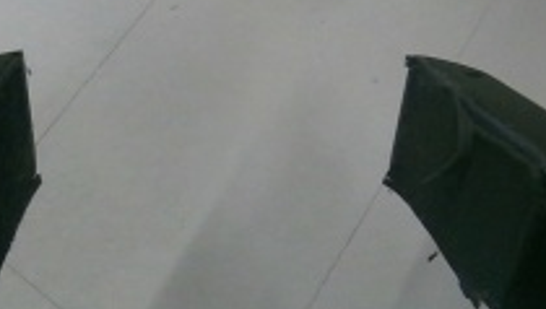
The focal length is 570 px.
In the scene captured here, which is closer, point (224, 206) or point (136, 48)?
point (224, 206)

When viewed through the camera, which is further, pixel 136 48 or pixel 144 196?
pixel 136 48

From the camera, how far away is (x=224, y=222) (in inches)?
5.84

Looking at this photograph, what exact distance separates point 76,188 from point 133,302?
0.038 metres

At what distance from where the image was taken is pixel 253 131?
15.8 centimetres

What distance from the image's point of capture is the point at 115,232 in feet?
0.494

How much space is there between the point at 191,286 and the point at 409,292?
2.05 inches

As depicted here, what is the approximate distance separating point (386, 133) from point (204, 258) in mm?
58

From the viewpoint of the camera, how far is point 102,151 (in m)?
0.161

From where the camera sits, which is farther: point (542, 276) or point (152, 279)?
point (152, 279)

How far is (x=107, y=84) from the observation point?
170mm

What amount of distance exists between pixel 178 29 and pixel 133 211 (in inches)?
2.37

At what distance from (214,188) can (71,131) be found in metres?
0.049

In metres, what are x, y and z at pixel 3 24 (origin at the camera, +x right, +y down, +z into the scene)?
(-0.094, -0.046, 0.185)

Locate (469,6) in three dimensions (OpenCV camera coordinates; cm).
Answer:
(5.4, -4.2, 16.9)

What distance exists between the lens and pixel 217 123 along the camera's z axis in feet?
0.527

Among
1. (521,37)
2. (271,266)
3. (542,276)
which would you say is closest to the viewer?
(542,276)

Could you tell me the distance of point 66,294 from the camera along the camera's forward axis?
0.475 feet

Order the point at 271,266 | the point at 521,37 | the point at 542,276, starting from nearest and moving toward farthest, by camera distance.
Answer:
the point at 542,276 → the point at 271,266 → the point at 521,37

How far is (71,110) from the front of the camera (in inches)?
6.60

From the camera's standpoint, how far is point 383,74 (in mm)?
162

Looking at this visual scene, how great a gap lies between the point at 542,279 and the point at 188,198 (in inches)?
3.52

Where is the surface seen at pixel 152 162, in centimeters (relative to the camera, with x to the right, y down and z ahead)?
(-3.5, 0.2, 15.8)
